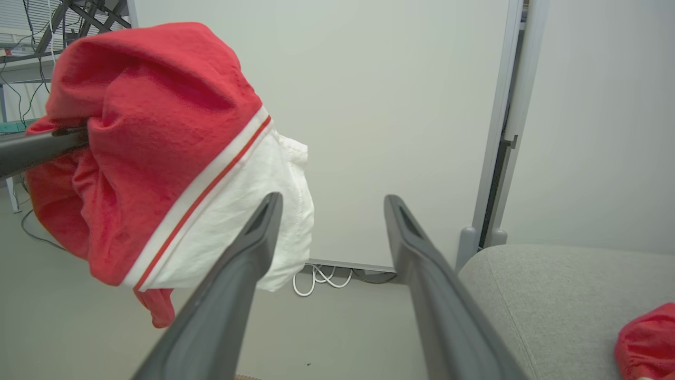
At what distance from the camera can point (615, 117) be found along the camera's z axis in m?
0.558

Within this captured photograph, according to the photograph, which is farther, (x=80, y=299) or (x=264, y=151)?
(x=80, y=299)

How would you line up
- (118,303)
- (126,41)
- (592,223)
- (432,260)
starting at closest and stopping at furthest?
(432,260) < (126,41) < (592,223) < (118,303)

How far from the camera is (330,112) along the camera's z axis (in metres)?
0.687

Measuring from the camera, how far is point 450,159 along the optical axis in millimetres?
670

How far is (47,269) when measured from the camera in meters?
0.930

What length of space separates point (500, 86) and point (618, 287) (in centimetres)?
46.0

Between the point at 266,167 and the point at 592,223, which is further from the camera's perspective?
the point at 592,223

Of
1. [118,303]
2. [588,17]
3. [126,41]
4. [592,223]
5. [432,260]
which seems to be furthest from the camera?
[118,303]

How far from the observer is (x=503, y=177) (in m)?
0.662

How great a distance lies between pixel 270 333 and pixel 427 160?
24.61 inches

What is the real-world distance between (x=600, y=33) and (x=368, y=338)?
88.5 centimetres

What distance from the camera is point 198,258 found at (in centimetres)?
17.1

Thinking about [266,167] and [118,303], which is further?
[118,303]

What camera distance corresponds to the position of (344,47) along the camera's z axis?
62.4 cm

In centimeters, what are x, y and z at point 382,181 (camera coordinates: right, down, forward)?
(13.5, -2.0, 72.8)

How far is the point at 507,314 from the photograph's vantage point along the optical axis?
0.329m

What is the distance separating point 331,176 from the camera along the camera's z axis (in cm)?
75.1

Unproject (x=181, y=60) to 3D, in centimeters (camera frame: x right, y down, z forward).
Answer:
(-8.8, -7.4, 14.6)

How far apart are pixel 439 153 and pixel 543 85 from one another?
0.271m

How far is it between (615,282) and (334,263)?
667mm

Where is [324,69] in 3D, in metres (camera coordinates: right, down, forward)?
(-0.027, -0.302, 0.652)

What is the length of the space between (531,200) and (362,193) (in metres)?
0.452
